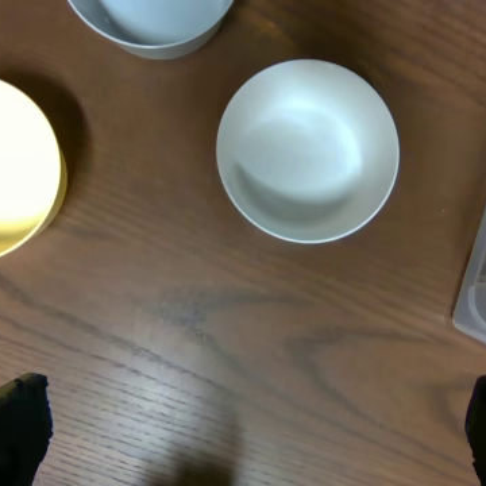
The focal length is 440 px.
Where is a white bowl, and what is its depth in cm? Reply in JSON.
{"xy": [308, 143], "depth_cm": 32.7}
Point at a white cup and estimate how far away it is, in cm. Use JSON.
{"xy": [158, 29], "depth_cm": 32.5}
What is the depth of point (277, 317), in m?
0.326
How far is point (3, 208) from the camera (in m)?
0.313
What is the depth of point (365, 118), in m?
0.303
